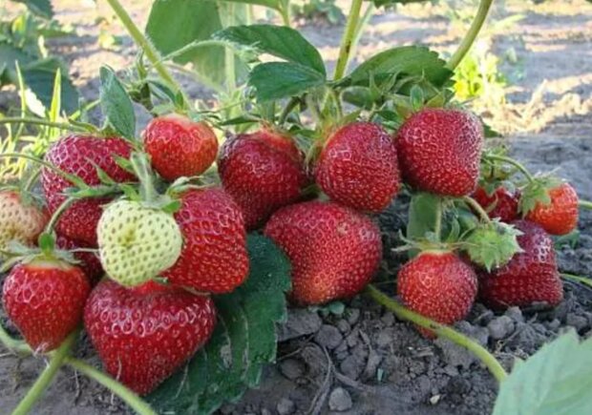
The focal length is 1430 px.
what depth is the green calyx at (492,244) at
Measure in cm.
57.9 cm.

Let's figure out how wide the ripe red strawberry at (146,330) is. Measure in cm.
4.6 cm.

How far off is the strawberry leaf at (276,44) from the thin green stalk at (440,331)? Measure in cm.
13.7 cm.

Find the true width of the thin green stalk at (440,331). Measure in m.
0.004 m.

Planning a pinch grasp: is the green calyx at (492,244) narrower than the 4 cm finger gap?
Yes.

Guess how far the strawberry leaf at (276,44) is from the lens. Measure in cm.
59.4 cm.

